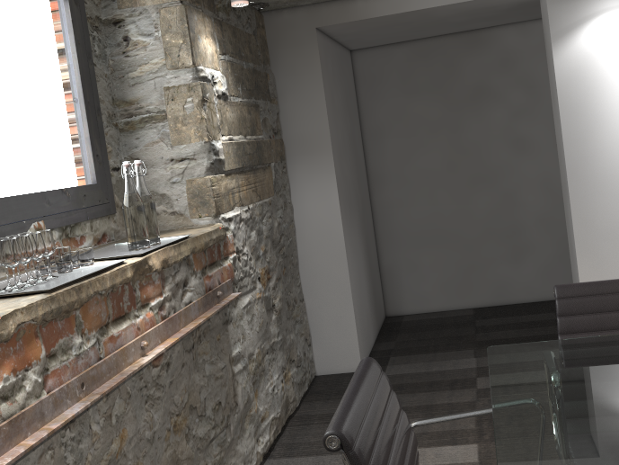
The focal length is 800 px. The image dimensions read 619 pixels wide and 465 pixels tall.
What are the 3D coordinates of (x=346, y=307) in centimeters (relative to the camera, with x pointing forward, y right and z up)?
(469, 22, -44)

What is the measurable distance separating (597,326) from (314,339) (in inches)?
103

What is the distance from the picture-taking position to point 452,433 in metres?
3.55

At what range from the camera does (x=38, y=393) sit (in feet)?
6.24

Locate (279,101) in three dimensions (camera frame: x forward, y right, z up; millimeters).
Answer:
(4602, -171, 760)

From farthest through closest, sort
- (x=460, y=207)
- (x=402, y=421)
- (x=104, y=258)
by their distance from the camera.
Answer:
1. (x=460, y=207)
2. (x=104, y=258)
3. (x=402, y=421)

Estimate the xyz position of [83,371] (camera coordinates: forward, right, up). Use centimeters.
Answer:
(209, -57, -35)

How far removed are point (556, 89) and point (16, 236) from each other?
3142 mm

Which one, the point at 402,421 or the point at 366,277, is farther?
the point at 366,277

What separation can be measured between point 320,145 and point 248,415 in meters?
1.76

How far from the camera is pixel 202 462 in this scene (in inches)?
114

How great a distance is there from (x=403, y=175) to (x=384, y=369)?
5.64 feet

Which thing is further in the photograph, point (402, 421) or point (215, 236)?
point (215, 236)

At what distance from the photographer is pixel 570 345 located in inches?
84.7

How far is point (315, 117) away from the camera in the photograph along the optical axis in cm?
457

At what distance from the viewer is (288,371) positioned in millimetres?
4141

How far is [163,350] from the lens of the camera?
2478 mm

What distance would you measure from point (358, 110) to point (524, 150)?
4.09 ft

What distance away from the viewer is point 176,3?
10.7ft

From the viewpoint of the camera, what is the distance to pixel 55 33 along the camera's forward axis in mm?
2975

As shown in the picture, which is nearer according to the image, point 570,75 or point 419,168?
point 570,75

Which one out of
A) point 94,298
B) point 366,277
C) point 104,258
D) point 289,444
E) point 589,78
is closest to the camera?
point 94,298

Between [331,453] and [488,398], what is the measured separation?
882 millimetres
